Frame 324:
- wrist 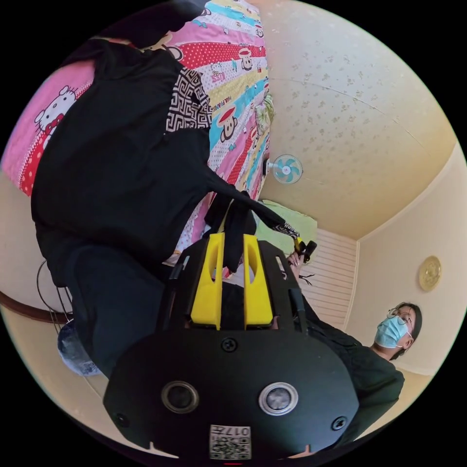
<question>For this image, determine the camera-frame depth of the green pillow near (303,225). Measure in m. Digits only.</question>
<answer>2.17</answer>
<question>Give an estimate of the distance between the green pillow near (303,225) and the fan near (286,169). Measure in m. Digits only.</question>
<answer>1.16</answer>
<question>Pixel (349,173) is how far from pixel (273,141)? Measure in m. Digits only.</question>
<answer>0.99</answer>
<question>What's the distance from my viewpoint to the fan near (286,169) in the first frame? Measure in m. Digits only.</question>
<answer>1.32</answer>
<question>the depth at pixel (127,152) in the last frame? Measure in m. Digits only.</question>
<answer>0.16</answer>
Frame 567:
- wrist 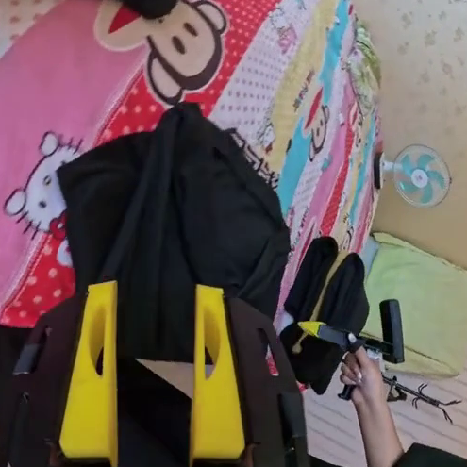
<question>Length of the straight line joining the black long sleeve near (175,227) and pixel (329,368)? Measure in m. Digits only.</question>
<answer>0.58</answer>
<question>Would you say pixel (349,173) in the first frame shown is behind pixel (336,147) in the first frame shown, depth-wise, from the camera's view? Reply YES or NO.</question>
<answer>YES.</answer>
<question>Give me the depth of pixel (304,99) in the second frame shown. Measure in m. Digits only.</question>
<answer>0.56</answer>
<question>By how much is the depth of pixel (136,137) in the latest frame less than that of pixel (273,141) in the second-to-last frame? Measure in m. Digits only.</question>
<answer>1.07</answer>
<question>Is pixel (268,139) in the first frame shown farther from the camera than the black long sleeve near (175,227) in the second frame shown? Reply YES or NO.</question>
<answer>YES.</answer>
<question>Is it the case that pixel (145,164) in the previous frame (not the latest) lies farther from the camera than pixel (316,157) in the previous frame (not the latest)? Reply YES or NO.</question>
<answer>NO.</answer>
